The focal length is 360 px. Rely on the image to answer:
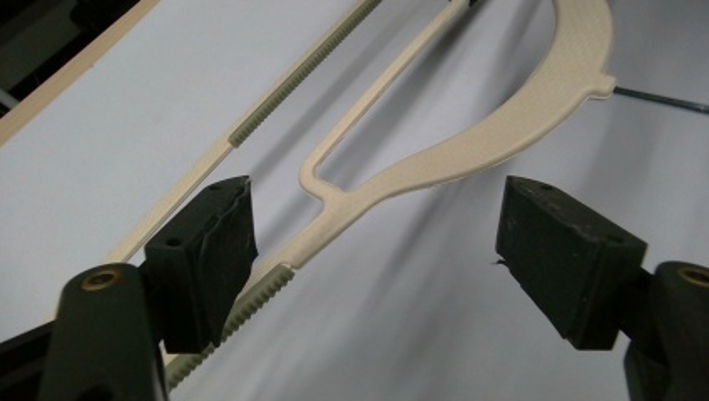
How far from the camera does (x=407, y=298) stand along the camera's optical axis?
0.521 feet

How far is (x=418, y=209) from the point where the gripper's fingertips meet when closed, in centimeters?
7.7

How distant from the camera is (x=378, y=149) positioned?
20.5 cm

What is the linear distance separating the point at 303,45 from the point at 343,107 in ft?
0.26

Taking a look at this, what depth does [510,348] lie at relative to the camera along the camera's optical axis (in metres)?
0.14

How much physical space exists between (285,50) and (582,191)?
221mm

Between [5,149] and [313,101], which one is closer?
[313,101]

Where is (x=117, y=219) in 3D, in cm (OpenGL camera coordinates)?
(-15.0, -1.2, -22.8)

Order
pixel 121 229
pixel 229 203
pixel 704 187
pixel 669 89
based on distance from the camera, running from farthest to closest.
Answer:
pixel 121 229 → pixel 669 89 → pixel 704 187 → pixel 229 203

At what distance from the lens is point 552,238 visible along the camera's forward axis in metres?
0.08

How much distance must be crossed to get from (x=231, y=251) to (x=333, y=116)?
152mm

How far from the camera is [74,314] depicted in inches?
2.36

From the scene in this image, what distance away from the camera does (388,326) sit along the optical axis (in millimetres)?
154

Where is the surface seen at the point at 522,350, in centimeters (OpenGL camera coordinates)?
(6.4, -5.7, -13.8)

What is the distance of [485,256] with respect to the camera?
160 mm

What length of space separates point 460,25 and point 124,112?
262 mm

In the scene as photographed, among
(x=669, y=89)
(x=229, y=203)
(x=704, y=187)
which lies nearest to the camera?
(x=229, y=203)

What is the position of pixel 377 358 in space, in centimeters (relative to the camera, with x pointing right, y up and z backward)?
(0.9, -6.5, -14.9)

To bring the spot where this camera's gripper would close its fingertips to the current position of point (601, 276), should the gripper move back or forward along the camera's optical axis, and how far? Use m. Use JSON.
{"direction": "back", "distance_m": 0.036}

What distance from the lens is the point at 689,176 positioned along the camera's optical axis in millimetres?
157

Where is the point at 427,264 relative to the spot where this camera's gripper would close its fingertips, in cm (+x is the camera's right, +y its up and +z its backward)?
(2.8, -3.4, -5.7)

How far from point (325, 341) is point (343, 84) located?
0.527 feet

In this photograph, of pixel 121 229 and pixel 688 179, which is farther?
pixel 121 229

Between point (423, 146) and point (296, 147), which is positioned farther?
point (296, 147)

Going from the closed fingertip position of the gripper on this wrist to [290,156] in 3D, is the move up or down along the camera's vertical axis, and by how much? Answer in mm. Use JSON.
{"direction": "up", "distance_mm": 22}

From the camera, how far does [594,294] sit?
73 millimetres

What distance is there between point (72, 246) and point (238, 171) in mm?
115
